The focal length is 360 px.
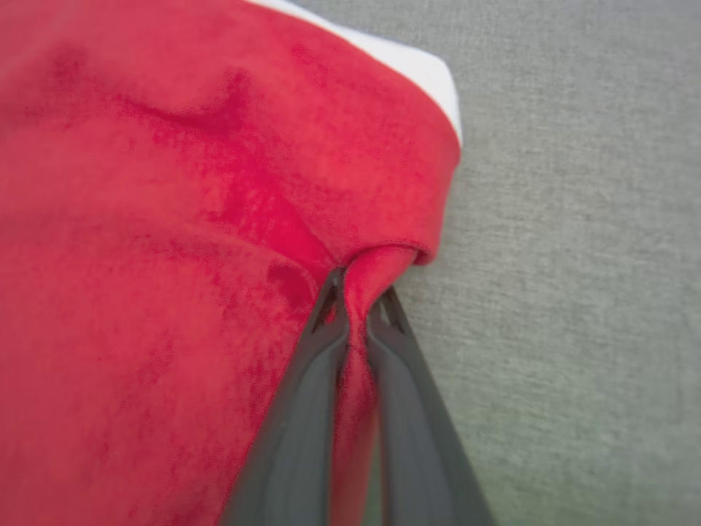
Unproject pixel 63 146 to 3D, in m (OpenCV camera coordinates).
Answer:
(-0.102, -0.042, 0.126)

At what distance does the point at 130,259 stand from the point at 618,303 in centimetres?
14.5

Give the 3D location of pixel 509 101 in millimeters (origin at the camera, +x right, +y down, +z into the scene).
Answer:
(57, -58, 125)

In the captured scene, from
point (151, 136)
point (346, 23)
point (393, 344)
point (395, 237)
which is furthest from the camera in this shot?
point (346, 23)

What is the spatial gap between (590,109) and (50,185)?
188 mm

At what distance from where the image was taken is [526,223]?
108 millimetres

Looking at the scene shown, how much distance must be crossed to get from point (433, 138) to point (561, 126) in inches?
2.01

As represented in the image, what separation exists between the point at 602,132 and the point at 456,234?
64 mm

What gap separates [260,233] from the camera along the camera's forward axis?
0.112 meters

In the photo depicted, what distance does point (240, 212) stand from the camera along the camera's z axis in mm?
116

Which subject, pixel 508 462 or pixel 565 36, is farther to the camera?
pixel 565 36

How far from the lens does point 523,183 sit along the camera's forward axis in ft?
0.369

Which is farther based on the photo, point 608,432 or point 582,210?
point 582,210

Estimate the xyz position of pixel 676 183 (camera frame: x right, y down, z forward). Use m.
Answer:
(0.103, -0.025, 0.107)

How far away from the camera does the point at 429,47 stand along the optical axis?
14.0 centimetres

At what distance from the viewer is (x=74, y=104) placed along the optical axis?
13.1 centimetres

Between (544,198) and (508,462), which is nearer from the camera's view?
(508,462)

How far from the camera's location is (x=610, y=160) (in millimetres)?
112

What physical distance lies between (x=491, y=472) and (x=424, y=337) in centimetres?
3.7

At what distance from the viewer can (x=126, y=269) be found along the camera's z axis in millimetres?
110

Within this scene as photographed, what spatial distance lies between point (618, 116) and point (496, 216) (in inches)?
2.37

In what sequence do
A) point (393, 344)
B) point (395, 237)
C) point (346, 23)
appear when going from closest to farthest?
point (393, 344), point (395, 237), point (346, 23)

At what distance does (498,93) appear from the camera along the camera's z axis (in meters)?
0.127
